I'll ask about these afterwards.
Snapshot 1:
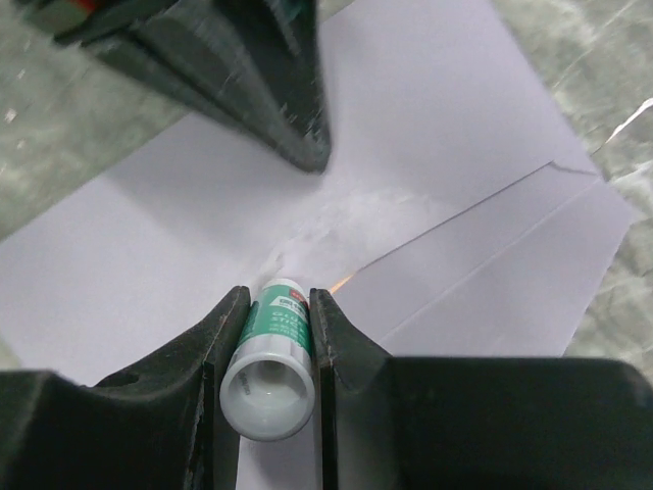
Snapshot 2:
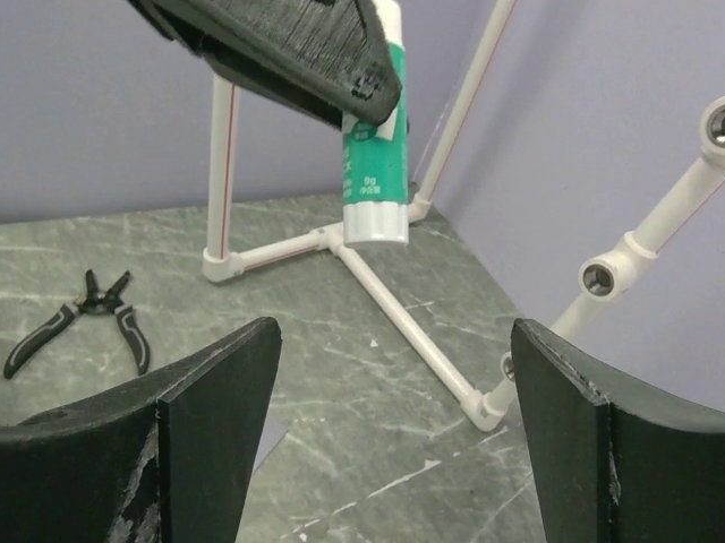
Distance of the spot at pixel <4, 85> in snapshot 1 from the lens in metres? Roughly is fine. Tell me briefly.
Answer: Somewhere near 0.15 metres.
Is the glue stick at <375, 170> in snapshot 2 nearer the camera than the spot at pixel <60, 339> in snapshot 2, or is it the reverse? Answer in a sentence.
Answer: The glue stick at <375, 170> in snapshot 2 is nearer the lens.
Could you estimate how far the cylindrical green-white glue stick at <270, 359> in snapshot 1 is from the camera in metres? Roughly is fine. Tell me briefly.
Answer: Maybe 0.10 metres.
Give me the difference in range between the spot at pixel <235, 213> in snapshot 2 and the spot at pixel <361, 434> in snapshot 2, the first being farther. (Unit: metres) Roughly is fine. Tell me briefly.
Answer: Close to 0.22 metres.
